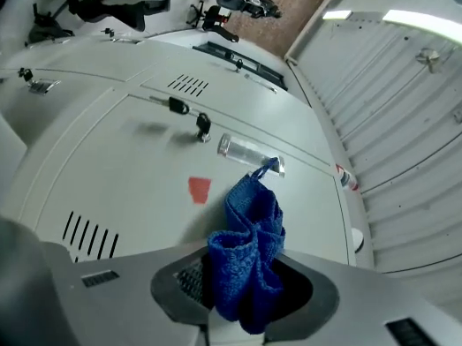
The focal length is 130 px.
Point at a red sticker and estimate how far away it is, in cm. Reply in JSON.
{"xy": [200, 189], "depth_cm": 13.5}
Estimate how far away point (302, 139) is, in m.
0.285
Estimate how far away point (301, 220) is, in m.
0.174
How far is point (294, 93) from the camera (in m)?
2.299
